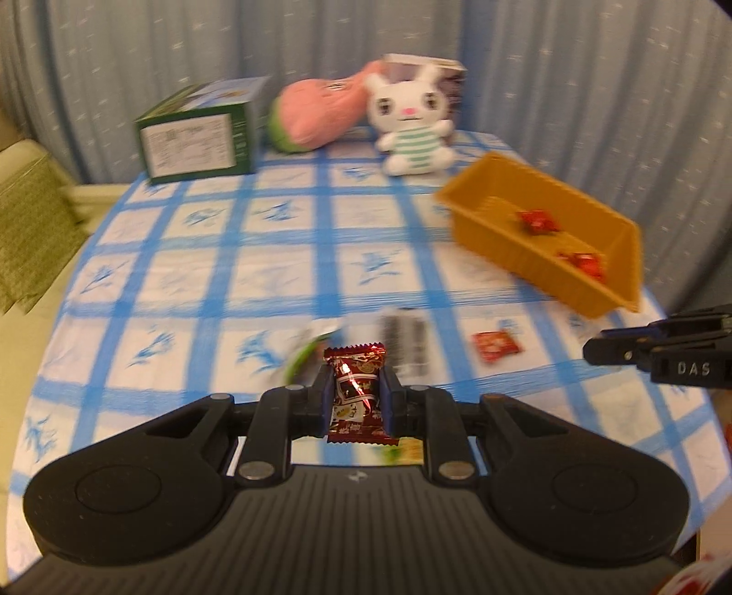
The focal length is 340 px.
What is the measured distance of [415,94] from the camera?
1.541 feet

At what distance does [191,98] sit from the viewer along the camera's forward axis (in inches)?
19.87

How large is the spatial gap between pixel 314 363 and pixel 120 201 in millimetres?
475

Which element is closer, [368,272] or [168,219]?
[368,272]

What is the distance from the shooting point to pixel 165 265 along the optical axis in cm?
37.4

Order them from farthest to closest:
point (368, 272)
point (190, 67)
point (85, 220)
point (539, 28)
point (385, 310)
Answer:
point (85, 220)
point (190, 67)
point (539, 28)
point (368, 272)
point (385, 310)

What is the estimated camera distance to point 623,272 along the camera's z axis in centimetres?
34.6

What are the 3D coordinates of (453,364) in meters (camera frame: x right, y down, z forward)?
(0.089, 0.069, 0.304)

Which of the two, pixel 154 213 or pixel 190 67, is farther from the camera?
pixel 190 67

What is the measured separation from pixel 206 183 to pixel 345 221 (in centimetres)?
25.7

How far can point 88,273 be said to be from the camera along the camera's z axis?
1.167ft

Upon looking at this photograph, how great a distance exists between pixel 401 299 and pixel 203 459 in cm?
31.0

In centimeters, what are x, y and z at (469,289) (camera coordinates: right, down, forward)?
(12.6, 0.0, 37.4)

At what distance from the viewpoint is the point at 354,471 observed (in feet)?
0.199

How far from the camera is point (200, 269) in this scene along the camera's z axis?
0.374 metres

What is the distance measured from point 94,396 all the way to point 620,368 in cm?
55.4

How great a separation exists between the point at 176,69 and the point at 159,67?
73 millimetres

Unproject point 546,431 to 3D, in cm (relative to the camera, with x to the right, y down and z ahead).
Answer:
(4.8, 3.6, 7.2)

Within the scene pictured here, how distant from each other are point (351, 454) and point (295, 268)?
21.5cm

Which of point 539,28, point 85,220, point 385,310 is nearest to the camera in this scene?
point 385,310

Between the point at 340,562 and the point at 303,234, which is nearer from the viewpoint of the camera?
the point at 340,562

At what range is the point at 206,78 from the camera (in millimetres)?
710

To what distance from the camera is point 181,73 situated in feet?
2.322
